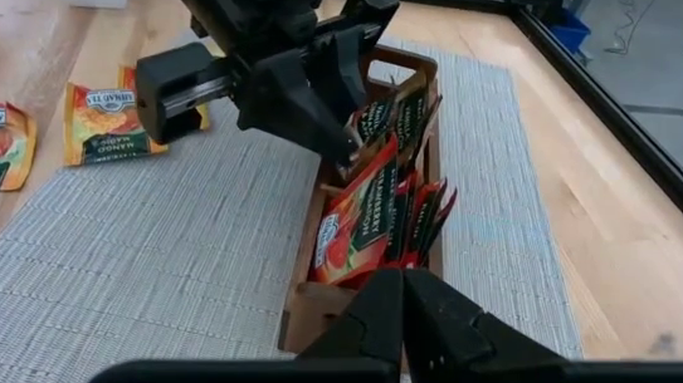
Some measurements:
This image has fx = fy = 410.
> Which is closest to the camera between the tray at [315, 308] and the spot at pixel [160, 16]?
The closer one is the tray at [315, 308].
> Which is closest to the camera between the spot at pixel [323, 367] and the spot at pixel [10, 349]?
The closer one is the spot at pixel [323, 367].
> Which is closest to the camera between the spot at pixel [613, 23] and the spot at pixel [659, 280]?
The closer one is the spot at pixel [659, 280].
